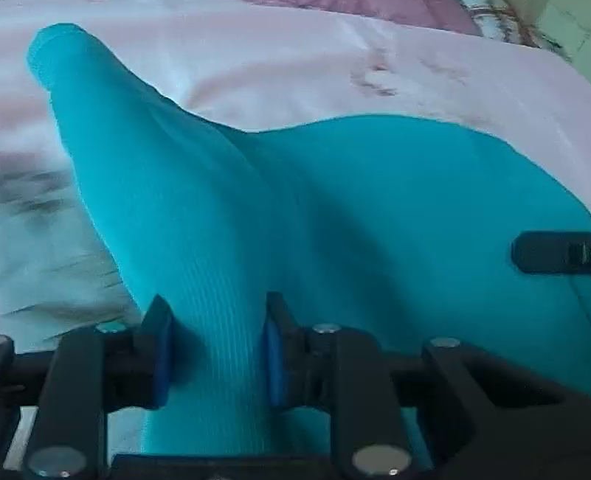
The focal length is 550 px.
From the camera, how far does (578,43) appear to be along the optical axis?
2412 mm

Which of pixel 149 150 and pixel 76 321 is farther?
pixel 76 321

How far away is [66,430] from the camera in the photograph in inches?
2.67

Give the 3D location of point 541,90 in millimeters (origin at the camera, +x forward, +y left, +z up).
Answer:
(792, -399, 225)

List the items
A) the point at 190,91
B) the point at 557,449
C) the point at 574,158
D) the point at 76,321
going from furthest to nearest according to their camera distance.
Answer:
the point at 574,158, the point at 190,91, the point at 76,321, the point at 557,449

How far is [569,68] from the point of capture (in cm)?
94.6

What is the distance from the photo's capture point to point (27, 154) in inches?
11.95

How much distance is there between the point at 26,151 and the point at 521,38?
222.1cm

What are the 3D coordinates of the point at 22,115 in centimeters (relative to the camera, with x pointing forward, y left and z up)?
(31.9, 17.7, 7.9)

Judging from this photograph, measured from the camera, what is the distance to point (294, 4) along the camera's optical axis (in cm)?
146.8

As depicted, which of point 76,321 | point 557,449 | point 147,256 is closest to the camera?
point 557,449

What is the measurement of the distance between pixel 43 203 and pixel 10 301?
0.07 m

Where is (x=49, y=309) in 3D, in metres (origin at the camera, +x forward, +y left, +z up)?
(0.249, 0.119, -0.036)

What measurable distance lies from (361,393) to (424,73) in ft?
2.00

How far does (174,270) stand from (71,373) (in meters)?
0.07

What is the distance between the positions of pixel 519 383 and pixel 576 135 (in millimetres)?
763

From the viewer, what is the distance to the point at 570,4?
239.3 cm

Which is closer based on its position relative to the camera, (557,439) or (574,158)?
(557,439)

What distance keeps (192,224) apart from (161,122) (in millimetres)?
40

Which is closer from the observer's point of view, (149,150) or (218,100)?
(149,150)

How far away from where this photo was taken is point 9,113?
0.31 m

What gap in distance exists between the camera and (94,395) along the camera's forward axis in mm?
78

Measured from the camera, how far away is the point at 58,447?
2.51 inches
